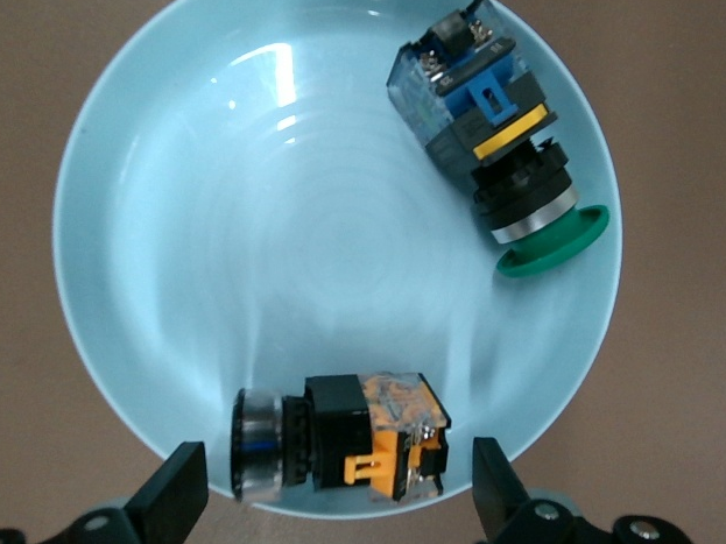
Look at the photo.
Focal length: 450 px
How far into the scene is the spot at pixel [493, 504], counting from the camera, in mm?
122 mm
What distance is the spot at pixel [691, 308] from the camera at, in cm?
17.2 cm
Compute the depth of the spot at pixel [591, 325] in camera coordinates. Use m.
0.155 m
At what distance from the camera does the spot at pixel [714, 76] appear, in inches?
6.4 in
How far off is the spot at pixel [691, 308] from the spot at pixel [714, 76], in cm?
8.6 cm
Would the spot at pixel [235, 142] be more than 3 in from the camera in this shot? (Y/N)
Y
